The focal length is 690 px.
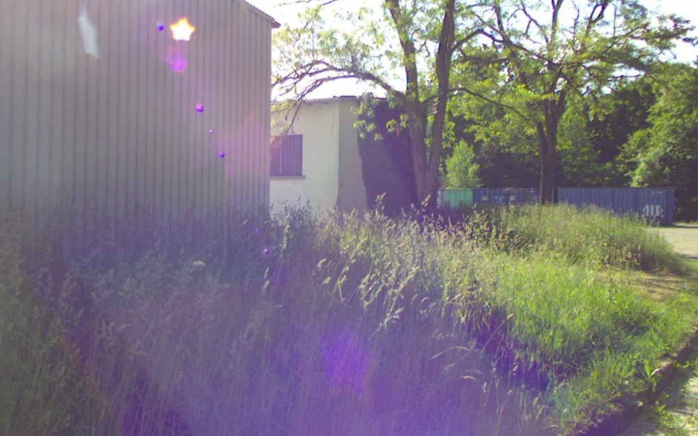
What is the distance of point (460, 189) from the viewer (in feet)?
182

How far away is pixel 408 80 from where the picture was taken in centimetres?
2151

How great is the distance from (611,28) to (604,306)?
18516mm

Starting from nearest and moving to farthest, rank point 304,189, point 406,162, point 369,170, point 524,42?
1. point 524,42
2. point 304,189
3. point 369,170
4. point 406,162

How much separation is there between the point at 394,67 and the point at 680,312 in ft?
48.0

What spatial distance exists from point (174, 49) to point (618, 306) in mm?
6338

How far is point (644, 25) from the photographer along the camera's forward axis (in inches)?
923

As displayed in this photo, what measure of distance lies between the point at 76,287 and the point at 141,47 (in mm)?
5571

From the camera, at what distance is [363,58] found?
19259mm

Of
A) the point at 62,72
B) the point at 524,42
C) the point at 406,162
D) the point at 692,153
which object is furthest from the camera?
the point at 692,153

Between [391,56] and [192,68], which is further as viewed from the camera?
[391,56]

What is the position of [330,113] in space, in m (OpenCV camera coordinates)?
(-0.67, -3.22, 22.29)

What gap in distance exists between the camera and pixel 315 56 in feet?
60.0

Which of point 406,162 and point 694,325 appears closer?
point 694,325

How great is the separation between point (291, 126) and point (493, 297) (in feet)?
55.5

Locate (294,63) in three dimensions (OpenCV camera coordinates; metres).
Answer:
(-1.49, -3.95, 18.20)

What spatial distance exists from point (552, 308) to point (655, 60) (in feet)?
76.1

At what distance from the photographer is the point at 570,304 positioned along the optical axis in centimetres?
732

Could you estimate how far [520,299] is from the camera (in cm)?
693

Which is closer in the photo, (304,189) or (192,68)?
(192,68)

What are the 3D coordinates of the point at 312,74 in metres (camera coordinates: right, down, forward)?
(-1.10, -3.95, 19.69)

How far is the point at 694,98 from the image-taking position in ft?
206

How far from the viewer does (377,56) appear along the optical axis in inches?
755
